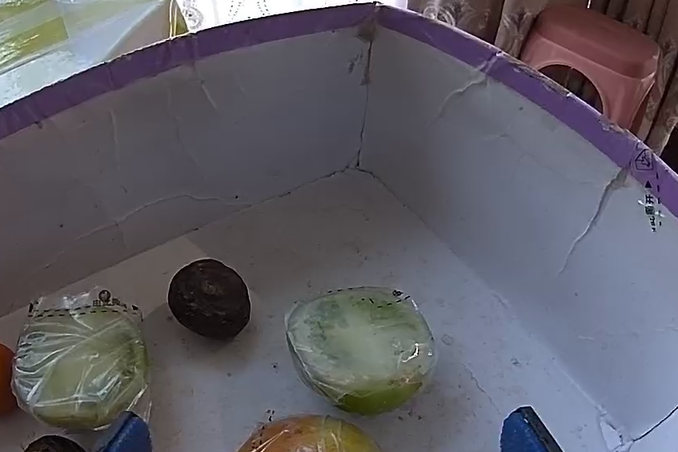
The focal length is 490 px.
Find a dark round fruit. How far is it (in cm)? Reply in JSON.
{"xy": [210, 297], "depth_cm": 22.4}
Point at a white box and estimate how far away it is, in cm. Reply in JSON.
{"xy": [526, 269], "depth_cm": 23.5}
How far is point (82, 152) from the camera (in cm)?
20.7
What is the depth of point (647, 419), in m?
0.183
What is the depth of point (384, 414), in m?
0.215
